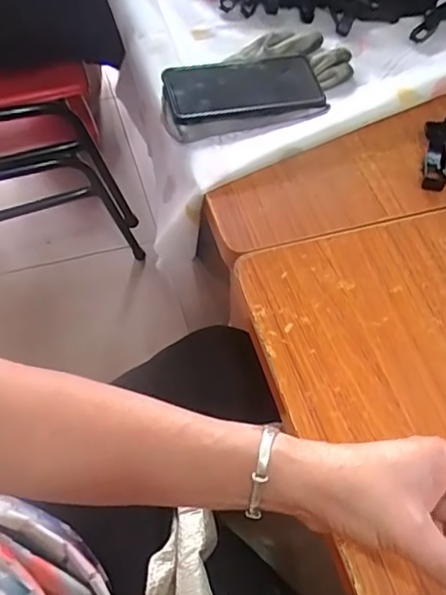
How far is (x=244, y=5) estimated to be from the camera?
0.682m

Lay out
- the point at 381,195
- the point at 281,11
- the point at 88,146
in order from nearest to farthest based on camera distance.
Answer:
the point at 381,195, the point at 281,11, the point at 88,146

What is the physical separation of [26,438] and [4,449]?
0.54 inches

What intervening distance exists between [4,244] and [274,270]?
84.0 cm

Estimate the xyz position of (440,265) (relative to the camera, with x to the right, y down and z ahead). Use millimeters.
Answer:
(199, -29, 481)

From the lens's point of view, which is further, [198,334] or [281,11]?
[281,11]

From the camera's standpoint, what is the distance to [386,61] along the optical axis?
636 millimetres

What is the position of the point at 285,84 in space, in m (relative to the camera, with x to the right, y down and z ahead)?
(0.067, -0.220, 0.581)

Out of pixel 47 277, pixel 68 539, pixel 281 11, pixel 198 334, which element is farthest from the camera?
pixel 47 277

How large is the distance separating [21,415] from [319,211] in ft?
1.027

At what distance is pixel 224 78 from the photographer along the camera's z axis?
59.7 cm

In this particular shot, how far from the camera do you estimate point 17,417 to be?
0.323m

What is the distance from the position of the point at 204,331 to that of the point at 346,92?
30.3 centimetres

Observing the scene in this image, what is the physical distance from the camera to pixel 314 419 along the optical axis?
0.405 metres

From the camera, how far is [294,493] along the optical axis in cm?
29.2

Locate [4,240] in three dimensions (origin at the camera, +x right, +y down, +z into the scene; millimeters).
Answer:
(-435, -111, 1161)

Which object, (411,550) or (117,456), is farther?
(117,456)

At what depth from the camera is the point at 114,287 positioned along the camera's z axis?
3.883 ft

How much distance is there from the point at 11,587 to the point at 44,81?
0.730 m

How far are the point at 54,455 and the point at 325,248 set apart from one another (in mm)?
289

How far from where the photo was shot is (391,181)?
0.542 meters

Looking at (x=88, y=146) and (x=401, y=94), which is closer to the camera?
(x=401, y=94)

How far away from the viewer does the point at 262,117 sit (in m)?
0.573
